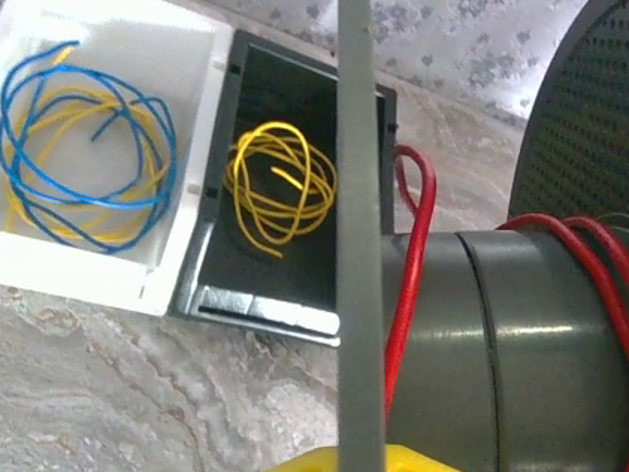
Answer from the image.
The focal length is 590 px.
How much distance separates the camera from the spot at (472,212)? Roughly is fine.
51 cm
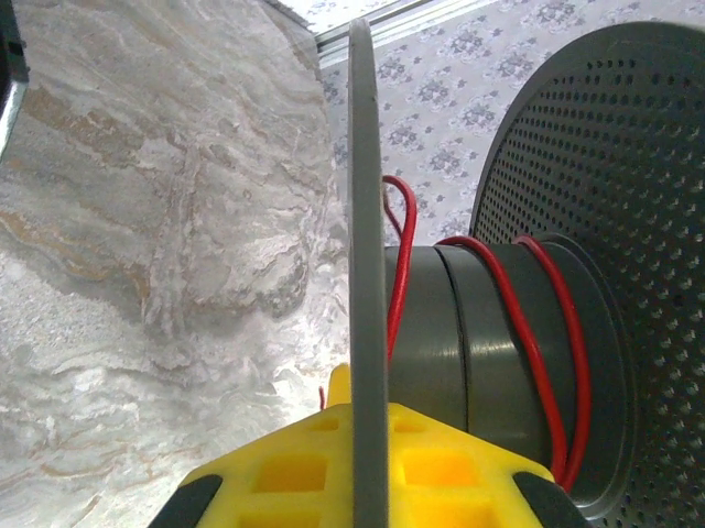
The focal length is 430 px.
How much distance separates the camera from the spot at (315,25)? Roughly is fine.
72 cm
